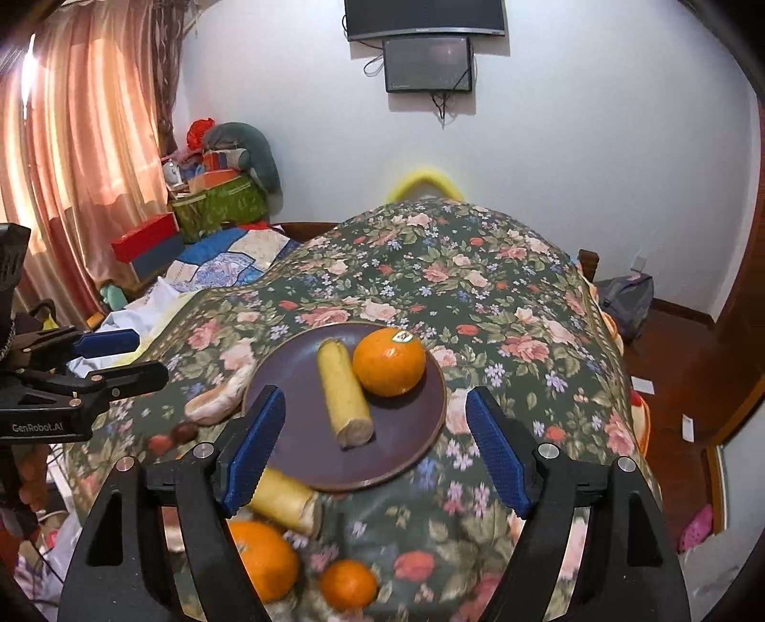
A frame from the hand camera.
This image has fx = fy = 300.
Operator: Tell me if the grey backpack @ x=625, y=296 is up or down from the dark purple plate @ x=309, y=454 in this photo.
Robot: up
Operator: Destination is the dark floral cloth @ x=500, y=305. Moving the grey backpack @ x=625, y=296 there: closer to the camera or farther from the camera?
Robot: closer
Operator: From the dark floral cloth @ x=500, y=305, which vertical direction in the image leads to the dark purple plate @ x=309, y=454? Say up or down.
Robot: down
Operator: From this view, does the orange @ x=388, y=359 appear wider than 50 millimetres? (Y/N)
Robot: Y
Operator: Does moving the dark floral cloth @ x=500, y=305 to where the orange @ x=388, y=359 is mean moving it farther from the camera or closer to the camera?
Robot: closer
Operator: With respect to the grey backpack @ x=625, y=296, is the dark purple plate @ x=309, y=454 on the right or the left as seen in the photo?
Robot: left
